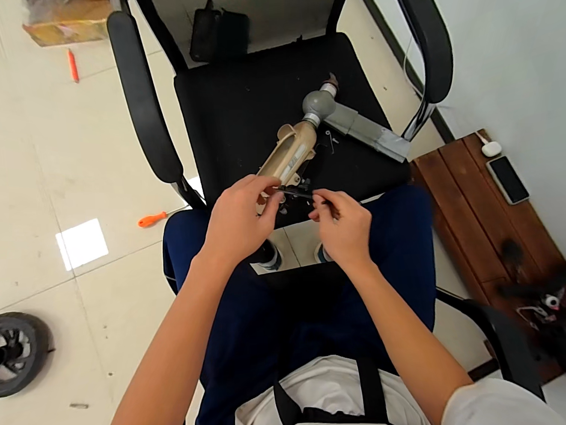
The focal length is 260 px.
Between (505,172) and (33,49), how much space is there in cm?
195.9

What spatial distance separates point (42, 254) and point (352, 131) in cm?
120.7

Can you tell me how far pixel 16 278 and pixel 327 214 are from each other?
124.6 centimetres

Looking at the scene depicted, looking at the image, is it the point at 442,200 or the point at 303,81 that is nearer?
the point at 303,81

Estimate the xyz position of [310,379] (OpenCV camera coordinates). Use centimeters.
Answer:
(4.3, 26.3, 40.1)

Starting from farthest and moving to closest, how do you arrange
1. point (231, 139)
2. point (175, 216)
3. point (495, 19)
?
point (495, 19), point (231, 139), point (175, 216)

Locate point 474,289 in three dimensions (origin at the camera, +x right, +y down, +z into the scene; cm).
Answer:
(65.0, 26.2, 86.5)

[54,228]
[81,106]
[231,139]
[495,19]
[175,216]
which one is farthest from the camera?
[81,106]

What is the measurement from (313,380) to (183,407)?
0.20m

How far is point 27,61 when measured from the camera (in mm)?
1113

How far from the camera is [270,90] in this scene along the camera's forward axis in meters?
0.63

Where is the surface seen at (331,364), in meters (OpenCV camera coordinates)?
(0.079, 0.247, 0.416)

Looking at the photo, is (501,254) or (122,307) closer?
(501,254)

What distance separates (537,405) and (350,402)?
0.20 m

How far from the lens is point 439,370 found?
314 millimetres

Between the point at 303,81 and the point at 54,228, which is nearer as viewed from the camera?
the point at 303,81

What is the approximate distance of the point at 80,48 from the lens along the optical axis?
115.1 centimetres

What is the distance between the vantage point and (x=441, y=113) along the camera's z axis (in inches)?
42.51

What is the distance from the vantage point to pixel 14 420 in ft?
2.88

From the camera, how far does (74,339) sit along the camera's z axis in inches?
37.20

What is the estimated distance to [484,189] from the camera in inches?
34.51

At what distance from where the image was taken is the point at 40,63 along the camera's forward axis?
1113mm

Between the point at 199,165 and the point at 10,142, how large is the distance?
138.7 centimetres
